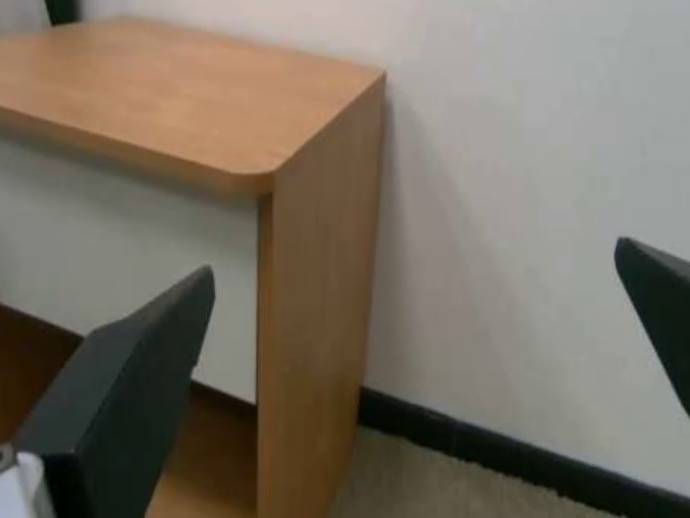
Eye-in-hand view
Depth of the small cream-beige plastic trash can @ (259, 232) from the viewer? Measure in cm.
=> Small cream-beige plastic trash can not visible
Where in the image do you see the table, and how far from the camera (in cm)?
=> (143, 83), 48.2 cm
